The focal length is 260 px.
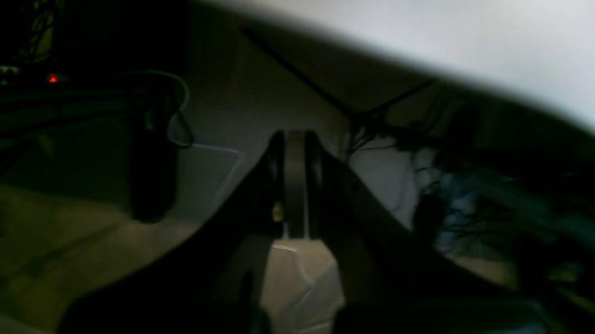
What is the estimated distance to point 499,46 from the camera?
0.377ft

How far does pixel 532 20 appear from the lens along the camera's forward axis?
0.114 m

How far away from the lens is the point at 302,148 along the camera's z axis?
0.315 feet

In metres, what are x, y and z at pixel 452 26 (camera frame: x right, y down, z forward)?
(0.065, -0.060, 0.108)

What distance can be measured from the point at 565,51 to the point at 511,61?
0.033 metres

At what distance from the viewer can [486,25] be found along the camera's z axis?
4.36 inches

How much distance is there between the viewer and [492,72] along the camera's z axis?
0.387ft

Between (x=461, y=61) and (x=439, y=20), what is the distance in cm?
2.1

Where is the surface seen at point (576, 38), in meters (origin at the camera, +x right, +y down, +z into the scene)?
(0.136, -0.063, 0.122)

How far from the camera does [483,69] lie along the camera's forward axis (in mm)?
116

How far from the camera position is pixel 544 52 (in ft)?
0.395

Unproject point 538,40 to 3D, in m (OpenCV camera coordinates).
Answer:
(0.113, -0.060, 0.118)

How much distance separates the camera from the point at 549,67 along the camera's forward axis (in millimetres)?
123

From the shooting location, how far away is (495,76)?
11.9 cm

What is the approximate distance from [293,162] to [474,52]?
9.7 cm
